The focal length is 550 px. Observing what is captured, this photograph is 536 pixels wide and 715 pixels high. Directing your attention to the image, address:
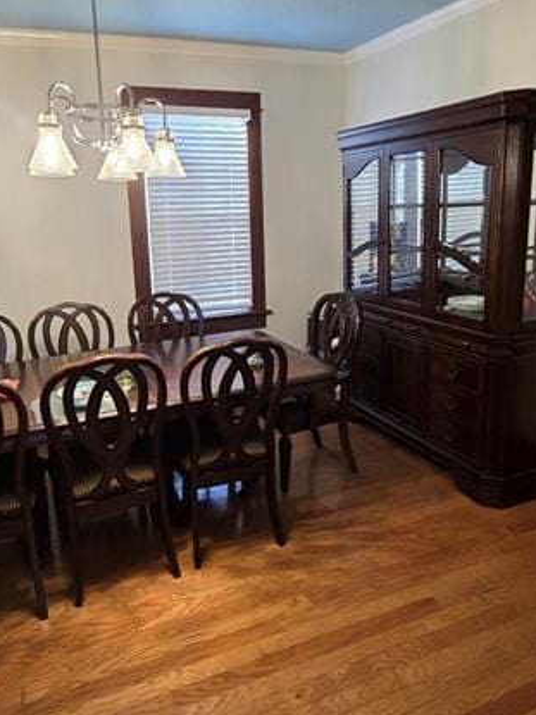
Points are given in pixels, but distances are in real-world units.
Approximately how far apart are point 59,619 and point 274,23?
336cm

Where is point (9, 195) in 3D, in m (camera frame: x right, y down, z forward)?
(-1.64, -1.03, 3.36)

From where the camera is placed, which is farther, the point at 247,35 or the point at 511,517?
the point at 247,35

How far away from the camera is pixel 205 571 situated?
7.88 feet

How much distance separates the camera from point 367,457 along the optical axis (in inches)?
132

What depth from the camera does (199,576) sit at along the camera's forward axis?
2.37 meters

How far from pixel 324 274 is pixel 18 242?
2.31m

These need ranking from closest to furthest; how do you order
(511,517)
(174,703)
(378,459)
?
1. (174,703)
2. (511,517)
3. (378,459)

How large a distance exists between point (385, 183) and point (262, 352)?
1581mm

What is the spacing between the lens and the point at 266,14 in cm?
311

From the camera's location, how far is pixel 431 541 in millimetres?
2567

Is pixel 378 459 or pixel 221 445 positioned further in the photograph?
pixel 378 459

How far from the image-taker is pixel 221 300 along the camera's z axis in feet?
13.6

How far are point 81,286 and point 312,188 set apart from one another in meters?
1.90

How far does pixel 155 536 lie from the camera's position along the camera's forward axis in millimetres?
2652

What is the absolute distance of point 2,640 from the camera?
2040mm

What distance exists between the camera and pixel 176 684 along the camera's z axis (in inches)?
73.1

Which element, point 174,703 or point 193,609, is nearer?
point 174,703

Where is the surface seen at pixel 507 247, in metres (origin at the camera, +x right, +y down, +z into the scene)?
(1.08, -0.51, 2.55)

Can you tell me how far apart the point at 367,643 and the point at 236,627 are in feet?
1.54

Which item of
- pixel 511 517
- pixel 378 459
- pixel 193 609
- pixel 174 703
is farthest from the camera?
pixel 378 459

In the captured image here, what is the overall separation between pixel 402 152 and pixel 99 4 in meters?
1.83

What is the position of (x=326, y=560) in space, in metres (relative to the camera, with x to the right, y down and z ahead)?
(0.24, 0.87, 2.45)
